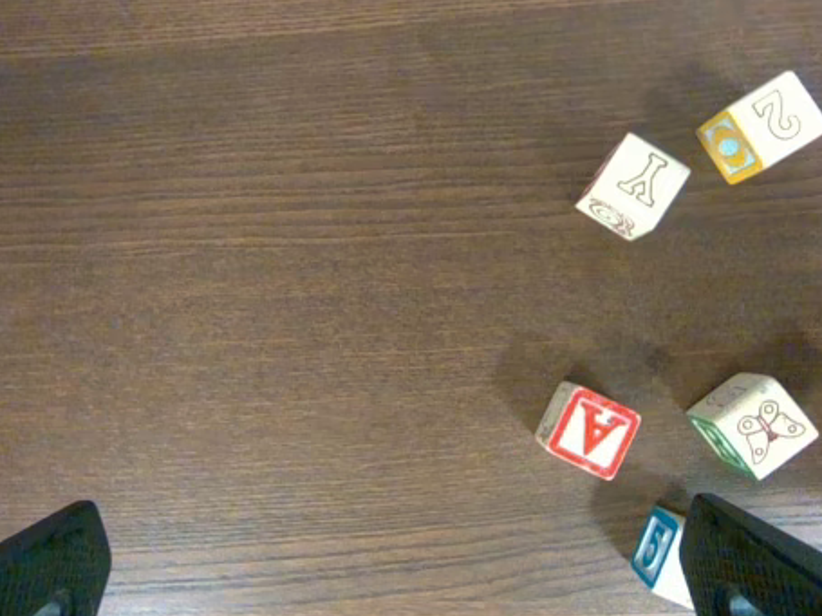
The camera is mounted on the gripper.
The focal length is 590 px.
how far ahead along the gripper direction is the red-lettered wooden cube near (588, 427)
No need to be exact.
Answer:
0.13m
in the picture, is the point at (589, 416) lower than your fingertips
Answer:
no
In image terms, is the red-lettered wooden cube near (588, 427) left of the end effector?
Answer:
no
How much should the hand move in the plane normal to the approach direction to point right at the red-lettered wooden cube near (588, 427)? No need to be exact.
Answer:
0.08m to the right, 0.07m down
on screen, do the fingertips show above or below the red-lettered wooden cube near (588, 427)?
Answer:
below
